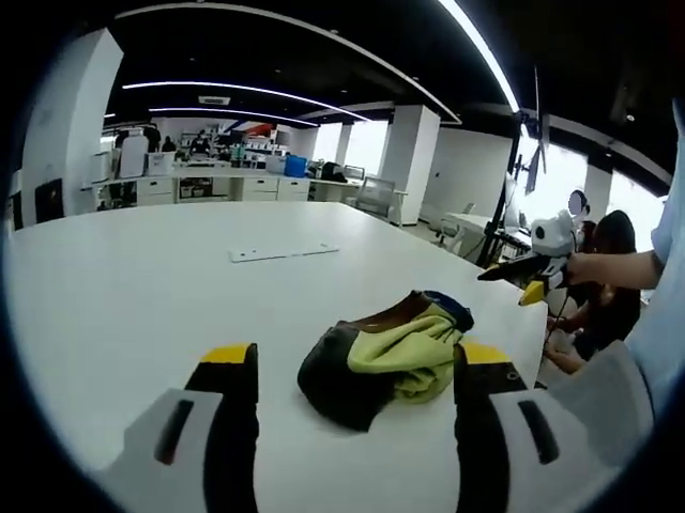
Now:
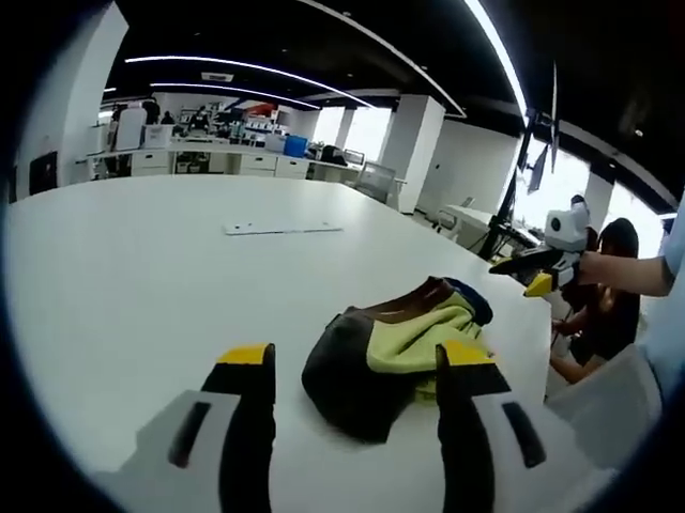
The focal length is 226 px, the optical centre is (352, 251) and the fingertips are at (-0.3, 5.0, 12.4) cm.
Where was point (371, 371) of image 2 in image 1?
[352, 372]
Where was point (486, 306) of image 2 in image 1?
[467, 314]
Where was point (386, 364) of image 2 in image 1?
[365, 366]
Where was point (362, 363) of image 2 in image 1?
[344, 366]
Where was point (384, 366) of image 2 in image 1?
[363, 367]
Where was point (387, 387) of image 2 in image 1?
[368, 385]
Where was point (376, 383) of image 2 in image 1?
[358, 382]
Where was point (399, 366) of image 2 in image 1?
[375, 367]
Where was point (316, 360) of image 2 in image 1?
[308, 364]
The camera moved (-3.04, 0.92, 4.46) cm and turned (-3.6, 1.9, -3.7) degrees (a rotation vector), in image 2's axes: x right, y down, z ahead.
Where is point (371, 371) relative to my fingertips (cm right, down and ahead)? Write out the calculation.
In image 1: (352, 372)
Lens distortion: too large to triangulate
Estimated depth: about 16.7 cm
Right of the camera: about 1.6 cm
Down from the camera: about 9.9 cm
Offset = (right, down, depth) - fingertips = (1.6, 9.9, 16.7) - (-0.3, 5.0, 12.4) = (1.9, 4.9, 4.3) cm
Would closing now pinch that exact spot? no
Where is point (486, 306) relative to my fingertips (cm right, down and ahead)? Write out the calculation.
In image 1: (467, 314)
Lens distortion: too large to triangulate
Estimated depth: about 27.4 cm
Right of the camera: about 19.0 cm
Down from the camera: about 7.8 cm
Offset = (right, down, depth) - fingertips = (19.0, 7.8, 27.4) - (-0.3, 5.0, 12.4) = (19.3, 2.8, 15.0) cm
Would closing now pinch that exact spot? no
